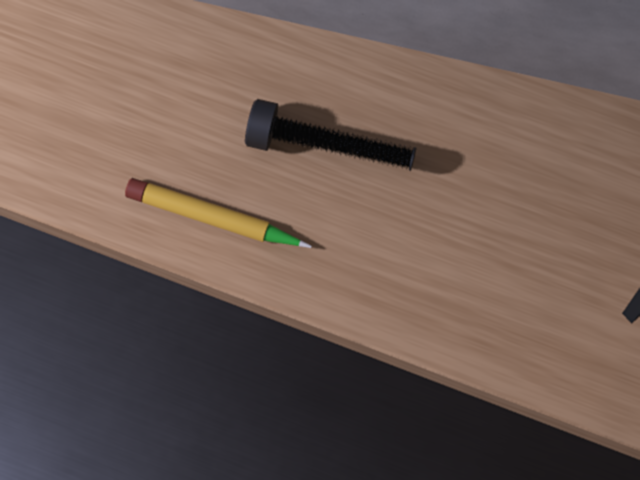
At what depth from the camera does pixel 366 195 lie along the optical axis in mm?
1206

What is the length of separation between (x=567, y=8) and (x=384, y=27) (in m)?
0.14

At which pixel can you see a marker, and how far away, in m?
(208, 213), 1.190 m

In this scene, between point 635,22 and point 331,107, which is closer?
point 635,22

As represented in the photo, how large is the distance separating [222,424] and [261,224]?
84.2 cm

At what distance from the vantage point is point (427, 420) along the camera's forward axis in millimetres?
2004

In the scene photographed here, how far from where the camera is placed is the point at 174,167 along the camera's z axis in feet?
3.97

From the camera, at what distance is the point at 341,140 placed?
1192 millimetres

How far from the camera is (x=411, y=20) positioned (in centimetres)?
118.3

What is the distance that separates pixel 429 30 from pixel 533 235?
5.57 inches

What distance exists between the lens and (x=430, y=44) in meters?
1.21

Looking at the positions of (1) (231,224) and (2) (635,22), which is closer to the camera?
(2) (635,22)

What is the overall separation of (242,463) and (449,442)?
8.41 inches

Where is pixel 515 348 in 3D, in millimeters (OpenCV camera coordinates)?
(119, 66, 1181)

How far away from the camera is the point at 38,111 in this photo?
1220mm

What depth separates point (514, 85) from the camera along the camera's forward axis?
4.014 ft

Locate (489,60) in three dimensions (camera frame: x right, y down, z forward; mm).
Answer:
(106, -112, 1216)
